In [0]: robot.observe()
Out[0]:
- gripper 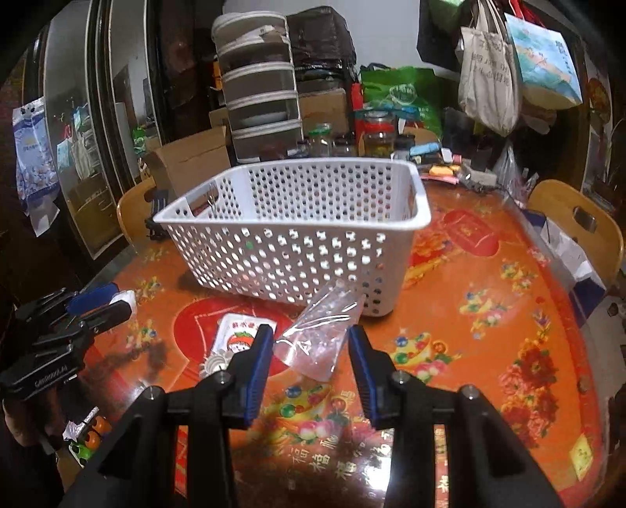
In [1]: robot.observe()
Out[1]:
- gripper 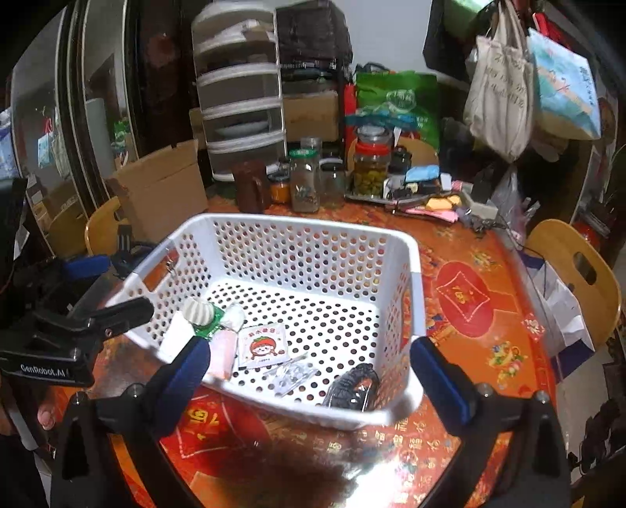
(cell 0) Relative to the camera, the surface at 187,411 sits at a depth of 2.5 inches.
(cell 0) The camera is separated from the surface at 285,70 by 21.3 inches.
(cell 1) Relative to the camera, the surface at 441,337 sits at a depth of 11.5 inches.
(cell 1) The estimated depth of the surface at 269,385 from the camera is 9.7 inches.
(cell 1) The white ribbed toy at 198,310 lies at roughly 11.3 inches from the camera.
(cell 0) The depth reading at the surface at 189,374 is 8.7 inches.
